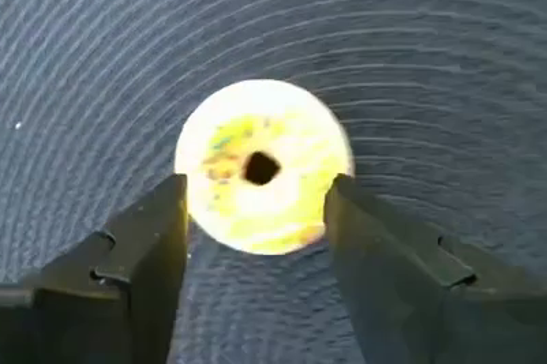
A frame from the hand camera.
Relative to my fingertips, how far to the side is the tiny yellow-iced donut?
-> Right by 0.1 centimeters.
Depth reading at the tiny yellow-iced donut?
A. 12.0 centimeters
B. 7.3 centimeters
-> A
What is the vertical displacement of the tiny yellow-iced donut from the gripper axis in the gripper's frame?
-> Up by 0.6 centimeters.
